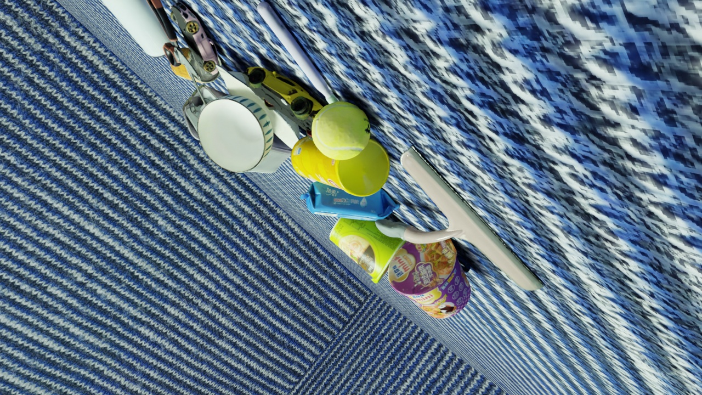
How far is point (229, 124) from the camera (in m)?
0.884
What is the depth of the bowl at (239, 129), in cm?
77.2
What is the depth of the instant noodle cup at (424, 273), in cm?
77.7
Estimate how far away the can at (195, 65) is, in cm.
89.4
